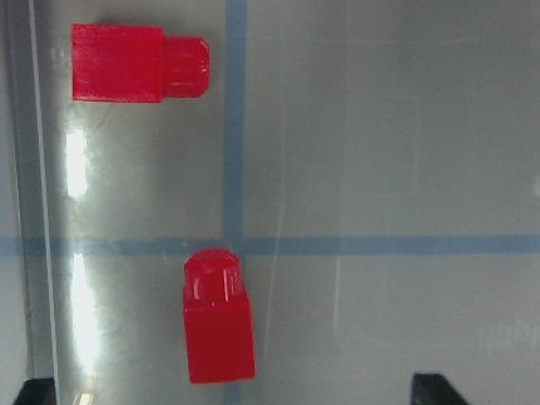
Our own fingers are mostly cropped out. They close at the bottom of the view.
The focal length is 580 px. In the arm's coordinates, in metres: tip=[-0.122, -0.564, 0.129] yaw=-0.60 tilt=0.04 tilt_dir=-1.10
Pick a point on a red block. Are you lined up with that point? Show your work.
Red block: pixel (219, 332)
Going straight down, the gripper lands at: (206, 276)
Gap right in the picture: about 0.006 m
Gap up in the picture: about -0.024 m
Picture right, in the arm's axes = (cos(yaw), sin(yaw)) = (cos(-0.60), sin(-0.60)) = (0.825, -0.565)
Picture up, in the arm's axes = (-sin(yaw), cos(yaw)) = (0.565, 0.825)
Move = gap right * picture right + gap up * picture up = 0.006 * (0.825, -0.565) + (-0.024) * (0.565, 0.825) = (-0.009, -0.023) m
Goal = tip + move = (-0.122, -0.564) + (-0.009, -0.023) = (-0.131, -0.587) m
Length of the move = sqrt((-0.009)^2 + (-0.023)^2) = 0.025 m
Lined up (within 0.02 m)? 0.025 >= 0.02, so no
